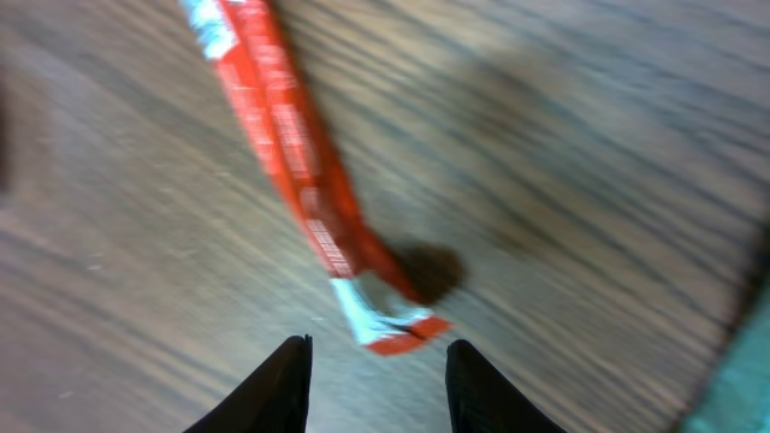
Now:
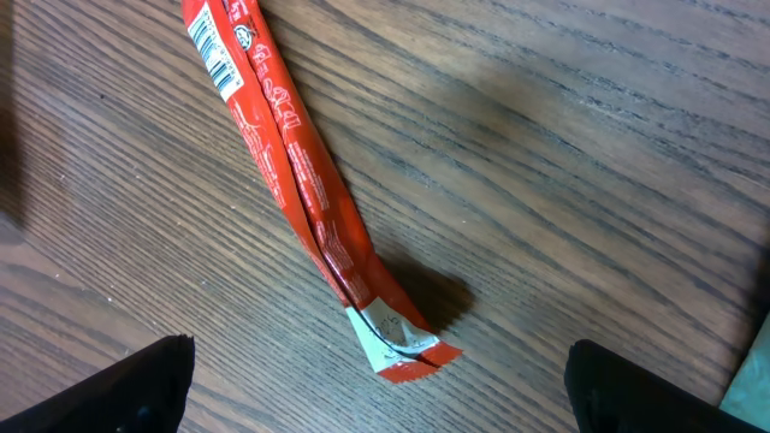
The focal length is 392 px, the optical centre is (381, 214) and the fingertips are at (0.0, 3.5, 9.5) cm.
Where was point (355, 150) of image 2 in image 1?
[348, 116]
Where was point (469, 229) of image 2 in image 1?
[465, 201]
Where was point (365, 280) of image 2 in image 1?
[354, 251]
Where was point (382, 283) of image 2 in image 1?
[372, 254]
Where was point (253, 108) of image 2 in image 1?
[241, 70]
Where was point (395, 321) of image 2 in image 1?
[384, 293]
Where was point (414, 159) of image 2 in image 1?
[409, 126]
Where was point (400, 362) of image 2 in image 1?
[387, 335]
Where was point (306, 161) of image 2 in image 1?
[294, 125]
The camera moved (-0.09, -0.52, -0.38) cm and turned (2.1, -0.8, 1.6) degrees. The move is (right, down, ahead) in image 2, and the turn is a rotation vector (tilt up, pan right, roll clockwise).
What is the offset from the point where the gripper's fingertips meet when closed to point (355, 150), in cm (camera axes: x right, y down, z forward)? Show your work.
Match in image 1: (348, 116)
Lens distortion: small
Without the rotation = (348, 116) rotated by (-2.1, 0.8, -1.6) degrees = (351, 132)
Shift in y = 132 - 150 = -18 px
Pixels from centre = 132 - 214 = -82 px
Depth = (focal length * move down - pixels from centre * move ahead) / shift = (392 * (-0.52) - (-82) * (-0.38)) / (-18) = (-203.84 - 31.16) / (-18) = -235 / (-18) = 13.1 cm
Right of the camera = (x - centre x) * depth / focal length = (355 - 381) * 13.1 / 392 = -0.9 cm
Down from the camera = (y - centre y) * depth / focal length = (150 - 214) * 13.1 / 392 = -2.1 cm
Offset = (right, down, depth) - fingertips = (-0.9, -2.1, 13.1) - (0.0, 3.5, 9.5) = (-0.9, -5.6, 3.6) cm
Between the fingers? no
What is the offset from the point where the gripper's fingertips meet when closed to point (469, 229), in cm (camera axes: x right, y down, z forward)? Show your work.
Match in image 1: (465, 201)
Lens distortion: small
Without the rotation = (465, 201) rotated by (-2.1, 0.8, -1.6) degrees = (470, 213)
Shift in y = 213 - 229 = -16 px
Pixels from centre = 213 - 214 = -1 px
Depth = (focal length * move down - pixels from centre * move ahead) / shift = (392 * (-0.52) - (-1) * (-0.38)) / (-16) = (-203.84 - 0.38) / (-16) = -204.22 / (-16) = 12.8 cm
Right of the camera = (x - centre x) * depth / focal length = (469 - 381) * 12.8 / 392 = 2.9 cm
Down from the camera = (y - centre y) * depth / focal length = (229 - 214) * 12.8 / 392 = 0.5 cm
Offset = (right, down, depth) - fingertips = (2.9, 0.5, 12.8) - (0.0, 3.5, 9.5) = (2.9, -3.0, 3.3) cm
Between the fingers? no
